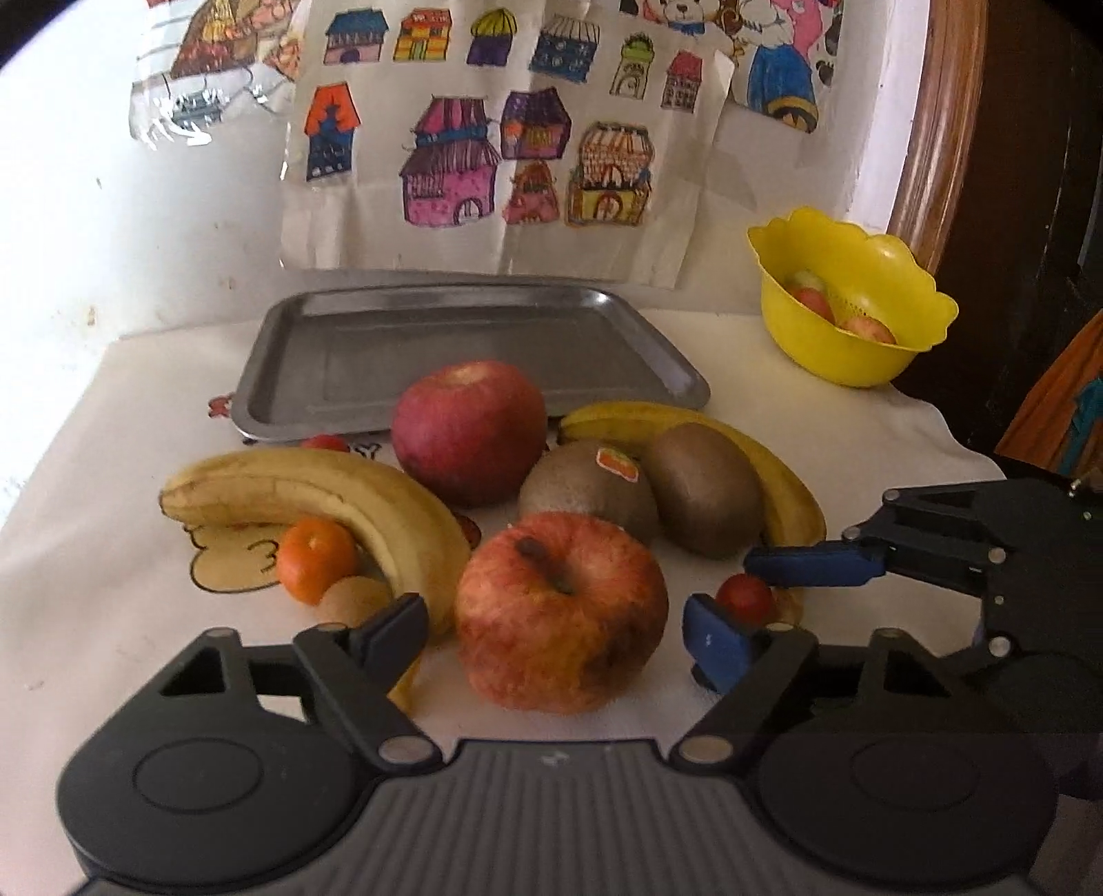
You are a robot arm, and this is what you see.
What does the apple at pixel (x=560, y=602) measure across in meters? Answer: ~0.061 meters
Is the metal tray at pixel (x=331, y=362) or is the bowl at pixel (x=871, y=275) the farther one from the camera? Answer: the bowl
